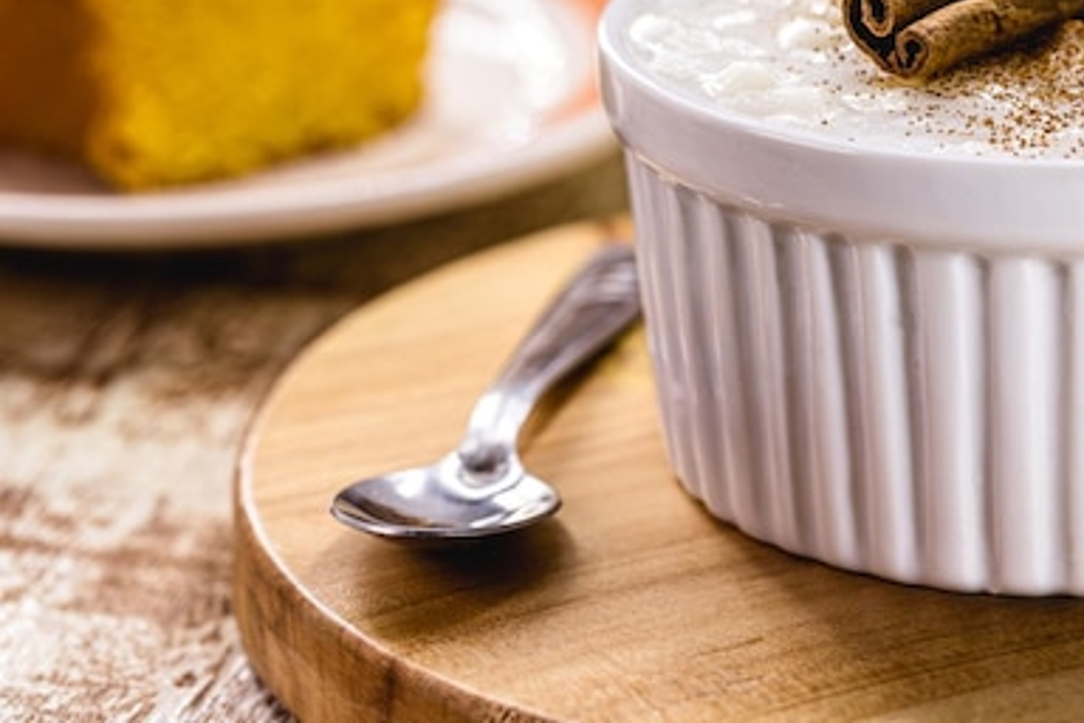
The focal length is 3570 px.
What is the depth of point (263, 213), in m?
0.455
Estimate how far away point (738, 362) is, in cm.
36.3
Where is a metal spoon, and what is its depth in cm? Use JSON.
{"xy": [501, 422], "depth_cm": 38.5}
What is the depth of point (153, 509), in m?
0.405
